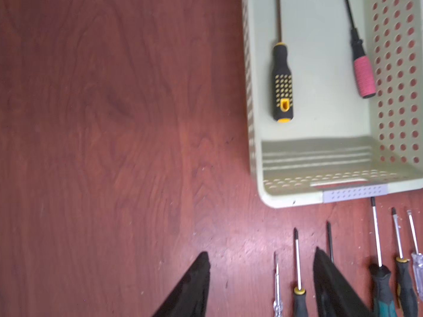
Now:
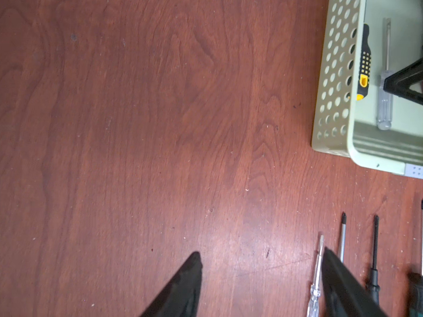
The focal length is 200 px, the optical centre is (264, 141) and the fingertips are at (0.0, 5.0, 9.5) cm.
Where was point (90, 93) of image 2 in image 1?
[15, 187]
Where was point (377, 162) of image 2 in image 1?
[293, 199]
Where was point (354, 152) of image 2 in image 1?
[267, 197]
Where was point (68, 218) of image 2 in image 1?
[24, 306]
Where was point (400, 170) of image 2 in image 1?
[318, 199]
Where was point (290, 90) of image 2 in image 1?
[220, 127]
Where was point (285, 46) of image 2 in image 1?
[206, 86]
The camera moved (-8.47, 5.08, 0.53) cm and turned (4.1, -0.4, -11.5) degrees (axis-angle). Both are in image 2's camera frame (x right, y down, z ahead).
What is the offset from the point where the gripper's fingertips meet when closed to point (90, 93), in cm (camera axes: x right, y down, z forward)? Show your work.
Match in image 1: (15, 187)
Lens distortion: small
Corrected for the turn = (15, 187) rotated by (-4.1, 0.4, 11.5) degrees = (10, 151)
Disparity in x = 10 - 90 = -80 px
Pixels from centre = 10 - 264 = -254 px
Depth = (focal length * move right - pixels from centre * move ahead) / disparity = (200 * (-8.47) - (-254) * 0.53) / (-80) = (-1694 - (-134.62)) / (-80) = -1559.38 / (-80) = 19.5 cm
Right of the camera ≈ -17.1 cm
Down from the camera ≈ -4.4 cm
Offset = (right, down, depth) - fingertips = (-17.1, -4.4, 19.5) - (0.0, 5.0, 9.5) = (-17.1, -9.4, 10.0) cm
Between the fingers? no
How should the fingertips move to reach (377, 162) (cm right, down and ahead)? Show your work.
Match in image 1: (293, 199)
Lens distortion: small
Corrected for the turn = (293, 199) rotated by (-4.1, 0.4, 11.5) degrees = (281, 220)
Disparity in x = 281 - 377 = -96 px
Pixels from centre = 281 - 264 = 17 px
Depth = (focal length * move right - pixels from centre * move ahead) / disparity = (200 * (-8.47) - 17 * 0.53) / (-96) = (-1694 - 9.01) / (-96) = -1703.01 / (-96) = 17.7 cm
Right of the camera = (x - centre x) * depth / focal length = (377 - 264) * 17.7 / 200 = 10.0 cm
Down from the camera = (y - centre y) * depth / focal length = (162 - 141) * 17.7 / 200 = 1.9 cm
Offset = (right, down, depth) - fingertips = (10.0, 1.9, 17.7) - (0.0, 5.0, 9.5) = (10.0, -3.1, 8.2) cm
Between the fingers? no
